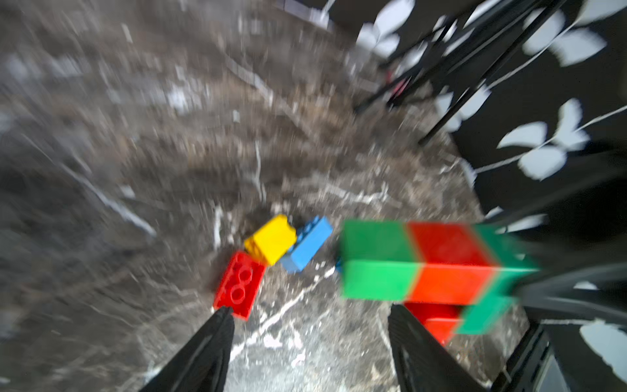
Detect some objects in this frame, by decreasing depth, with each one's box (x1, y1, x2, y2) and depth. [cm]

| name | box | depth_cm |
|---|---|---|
| blue toy brick | [280, 217, 333, 273] | 24.7 |
| yellow toy brick | [244, 215, 297, 266] | 22.3 |
| red toy brick | [213, 251, 266, 321] | 20.5 |
| green toy brick | [457, 224, 538, 334] | 13.4 |
| red toy brick | [404, 302, 462, 346] | 13.3 |
| green toy brick | [341, 220, 422, 301] | 11.4 |
| red toy brick | [407, 222, 499, 305] | 11.3 |

